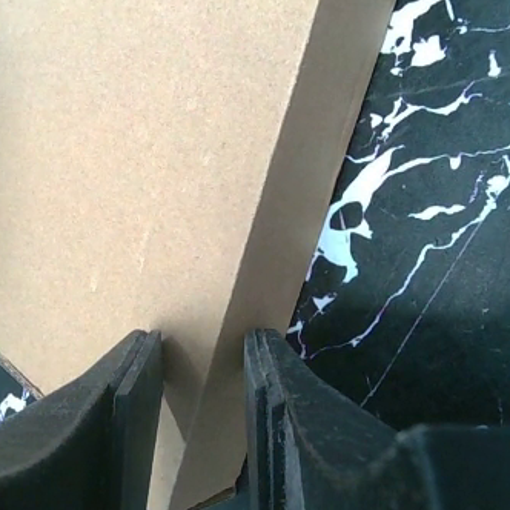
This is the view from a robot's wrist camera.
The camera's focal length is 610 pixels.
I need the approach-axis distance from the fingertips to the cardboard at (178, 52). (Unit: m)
0.049 m
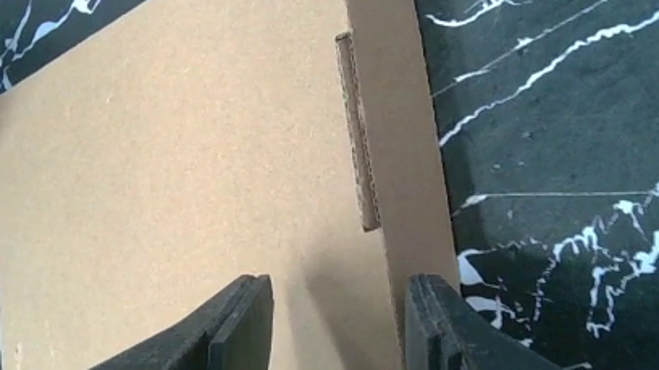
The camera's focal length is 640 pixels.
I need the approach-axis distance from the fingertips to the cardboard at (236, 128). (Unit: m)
0.051 m
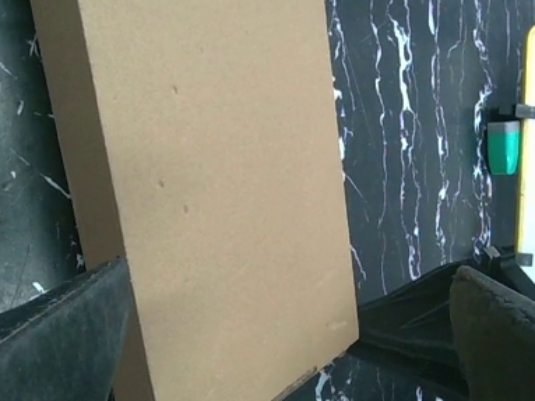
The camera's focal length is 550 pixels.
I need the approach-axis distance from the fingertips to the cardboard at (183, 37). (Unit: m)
0.087 m
